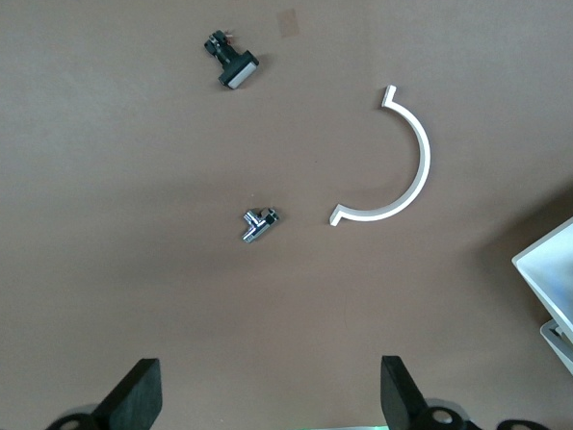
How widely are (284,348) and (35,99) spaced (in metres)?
0.506

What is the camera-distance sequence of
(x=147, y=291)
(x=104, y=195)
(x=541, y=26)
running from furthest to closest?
(x=147, y=291), (x=104, y=195), (x=541, y=26)

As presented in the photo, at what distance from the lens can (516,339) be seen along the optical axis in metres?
0.558

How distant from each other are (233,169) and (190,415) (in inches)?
17.35

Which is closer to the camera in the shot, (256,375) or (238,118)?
(238,118)

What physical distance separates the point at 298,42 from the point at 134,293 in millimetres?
437

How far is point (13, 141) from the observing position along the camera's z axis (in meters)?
0.530

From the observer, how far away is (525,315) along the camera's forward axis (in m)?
0.545

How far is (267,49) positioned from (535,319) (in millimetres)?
549

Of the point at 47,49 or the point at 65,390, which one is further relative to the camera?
the point at 65,390

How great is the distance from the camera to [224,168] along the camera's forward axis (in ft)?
1.702

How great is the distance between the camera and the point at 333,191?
0.516 m

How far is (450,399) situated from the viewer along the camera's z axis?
1.958 feet

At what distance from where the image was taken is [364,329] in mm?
572

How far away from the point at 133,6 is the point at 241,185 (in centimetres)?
25.7

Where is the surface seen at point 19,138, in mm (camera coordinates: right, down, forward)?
(-371, -107, 528)

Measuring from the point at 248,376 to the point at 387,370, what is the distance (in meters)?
0.530

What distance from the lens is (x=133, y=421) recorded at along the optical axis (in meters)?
0.125

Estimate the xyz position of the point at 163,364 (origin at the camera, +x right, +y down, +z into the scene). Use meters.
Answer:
(-0.205, 0.248, 0.617)

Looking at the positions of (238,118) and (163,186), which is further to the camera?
(163,186)

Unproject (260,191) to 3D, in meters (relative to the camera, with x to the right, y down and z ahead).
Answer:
(-0.036, -0.032, 0.524)

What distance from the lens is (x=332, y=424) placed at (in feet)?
2.061

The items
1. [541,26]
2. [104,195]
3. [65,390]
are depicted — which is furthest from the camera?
[65,390]
